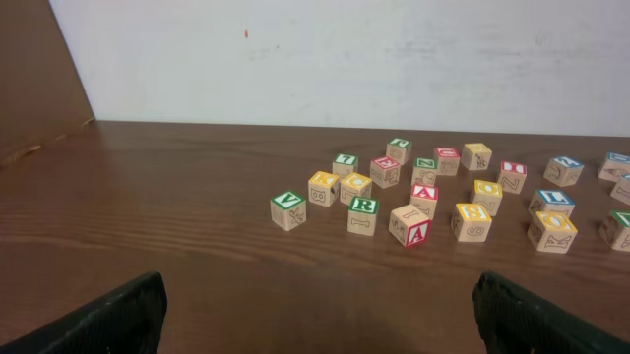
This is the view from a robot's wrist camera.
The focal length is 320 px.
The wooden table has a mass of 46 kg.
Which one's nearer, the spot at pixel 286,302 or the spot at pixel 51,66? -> Comparing how far the spot at pixel 286,302 and the spot at pixel 51,66 are from the camera, the nearer is the spot at pixel 286,302.
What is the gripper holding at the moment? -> Nothing, it is empty.
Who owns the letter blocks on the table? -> The photo doesn't show who owns the blocks, so I can't tell.
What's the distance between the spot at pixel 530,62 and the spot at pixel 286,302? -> The spot at pixel 286,302 lies at a distance from the spot at pixel 530,62 of about 54.3 cm.
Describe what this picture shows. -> Wooden letter blocks with colored faces are scattered over the middle and right of a dark brown table, with a white wall behind and two dark gripper fingers at the bottom corners.
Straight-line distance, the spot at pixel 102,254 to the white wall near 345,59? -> The segment joining the spot at pixel 102,254 and the white wall near 345,59 has a length of 46.0 cm.
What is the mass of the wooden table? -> The wooden table has a mass of 46 kg.
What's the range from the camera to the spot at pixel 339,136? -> The depth at the spot at pixel 339,136 is 58.5 cm.
